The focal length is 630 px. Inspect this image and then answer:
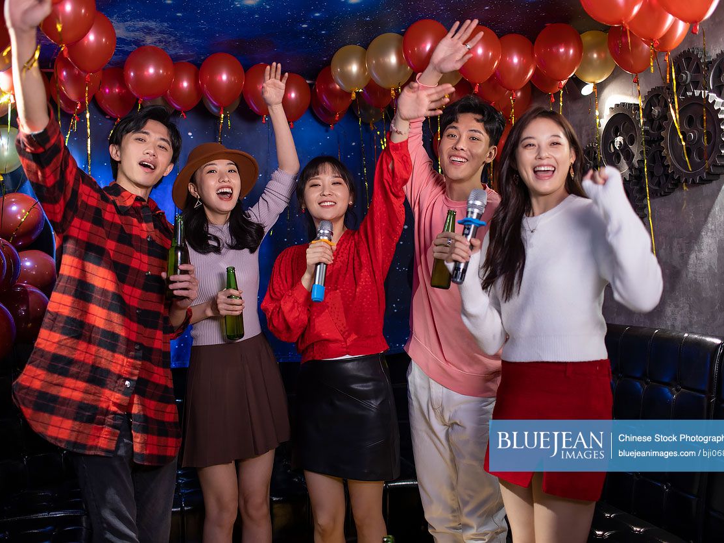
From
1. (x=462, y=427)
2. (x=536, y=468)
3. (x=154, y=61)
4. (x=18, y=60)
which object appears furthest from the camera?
(x=154, y=61)

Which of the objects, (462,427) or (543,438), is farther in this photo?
(462,427)

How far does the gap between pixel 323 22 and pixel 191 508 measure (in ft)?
8.40

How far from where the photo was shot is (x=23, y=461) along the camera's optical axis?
3.09 metres

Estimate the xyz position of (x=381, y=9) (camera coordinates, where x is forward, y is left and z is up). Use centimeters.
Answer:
(329, -10, 136)

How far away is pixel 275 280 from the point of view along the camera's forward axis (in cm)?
245

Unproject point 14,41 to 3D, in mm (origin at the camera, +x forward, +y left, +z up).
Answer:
(1359, 754, 500)

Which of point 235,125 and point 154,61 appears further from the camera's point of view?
point 235,125

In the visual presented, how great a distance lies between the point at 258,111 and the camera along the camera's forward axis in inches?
149

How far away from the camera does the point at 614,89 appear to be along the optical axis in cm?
367

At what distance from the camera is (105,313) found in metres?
1.77

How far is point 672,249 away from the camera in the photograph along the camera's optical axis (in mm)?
3236

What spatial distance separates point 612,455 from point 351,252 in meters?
1.53

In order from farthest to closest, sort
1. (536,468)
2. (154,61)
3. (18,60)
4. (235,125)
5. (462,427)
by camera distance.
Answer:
(235,125), (154,61), (462,427), (536,468), (18,60)

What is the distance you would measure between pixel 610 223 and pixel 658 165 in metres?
2.05

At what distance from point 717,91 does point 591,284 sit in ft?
5.92

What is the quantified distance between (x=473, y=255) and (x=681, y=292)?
75.4 inches

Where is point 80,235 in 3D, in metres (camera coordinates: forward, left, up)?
(1.77, 0.79, 0.10)

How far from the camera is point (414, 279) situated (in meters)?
2.40

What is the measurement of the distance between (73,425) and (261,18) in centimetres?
238

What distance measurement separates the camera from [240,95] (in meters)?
4.31

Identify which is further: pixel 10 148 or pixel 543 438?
pixel 10 148

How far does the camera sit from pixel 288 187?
2.71 m
